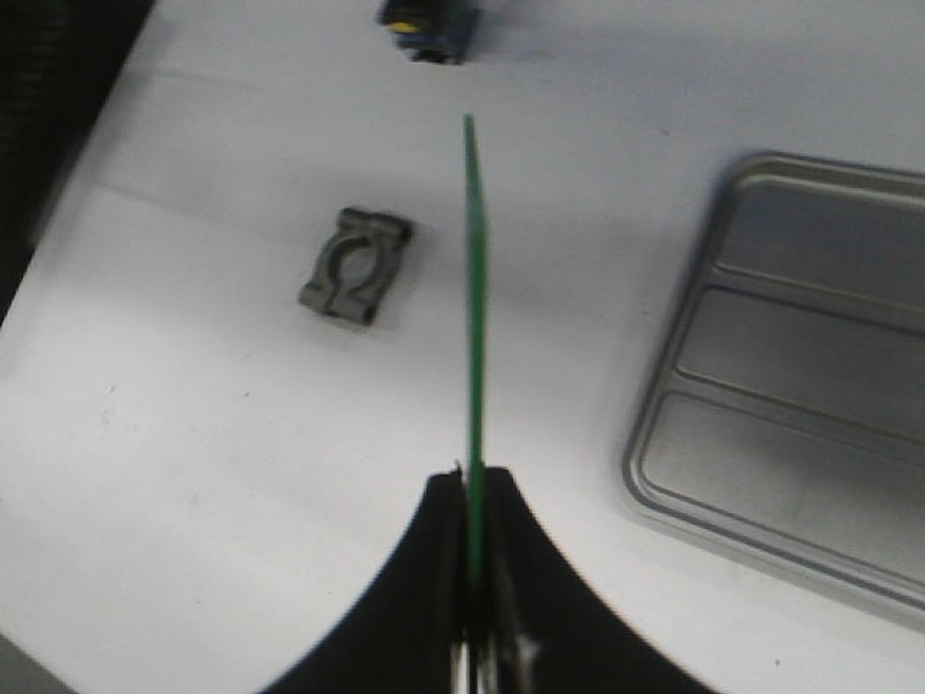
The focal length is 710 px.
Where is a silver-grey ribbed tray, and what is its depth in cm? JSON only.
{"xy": [810, 421], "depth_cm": 25.0}
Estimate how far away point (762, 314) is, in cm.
26.5
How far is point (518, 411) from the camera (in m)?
0.296
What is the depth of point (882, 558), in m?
0.232
